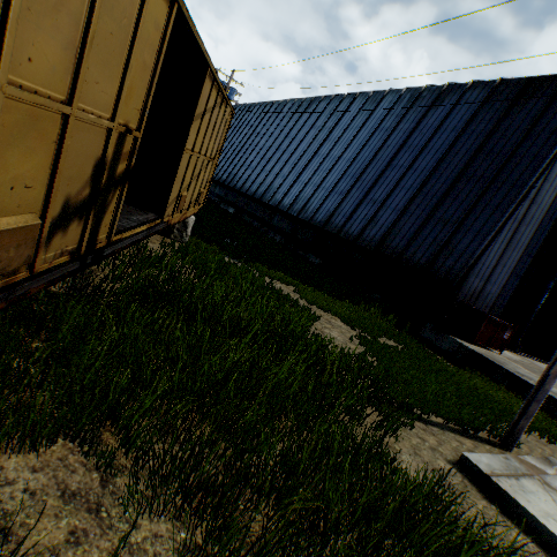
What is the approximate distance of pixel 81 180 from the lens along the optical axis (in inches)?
142

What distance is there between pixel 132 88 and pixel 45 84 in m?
1.56

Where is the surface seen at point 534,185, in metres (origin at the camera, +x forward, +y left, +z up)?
(13.55, -9.20, 3.40)

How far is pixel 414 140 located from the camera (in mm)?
18881

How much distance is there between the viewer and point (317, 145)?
1007 inches

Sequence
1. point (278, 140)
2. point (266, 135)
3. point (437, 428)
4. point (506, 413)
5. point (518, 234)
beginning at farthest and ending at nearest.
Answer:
point (266, 135) → point (278, 140) → point (518, 234) → point (506, 413) → point (437, 428)

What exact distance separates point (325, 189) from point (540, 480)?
61.4 feet

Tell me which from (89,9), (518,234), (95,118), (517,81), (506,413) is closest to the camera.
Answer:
(89,9)

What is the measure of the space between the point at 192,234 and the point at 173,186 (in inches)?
181

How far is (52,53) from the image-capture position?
2.53 meters

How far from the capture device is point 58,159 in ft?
9.90

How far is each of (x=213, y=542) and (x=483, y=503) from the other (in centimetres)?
370

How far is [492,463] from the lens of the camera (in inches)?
212

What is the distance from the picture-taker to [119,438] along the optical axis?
2.76 metres

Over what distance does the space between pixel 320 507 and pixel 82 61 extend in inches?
155

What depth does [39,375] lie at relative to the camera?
2888 mm

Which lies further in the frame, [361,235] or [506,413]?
[361,235]

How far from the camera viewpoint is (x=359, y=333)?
393 inches

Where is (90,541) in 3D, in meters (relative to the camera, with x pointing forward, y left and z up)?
(2.09, 1.06, -1.47)

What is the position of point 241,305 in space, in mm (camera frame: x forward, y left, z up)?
(6378, 651, -444)

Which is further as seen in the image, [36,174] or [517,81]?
[517,81]

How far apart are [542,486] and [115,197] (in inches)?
277

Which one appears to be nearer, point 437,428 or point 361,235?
point 437,428
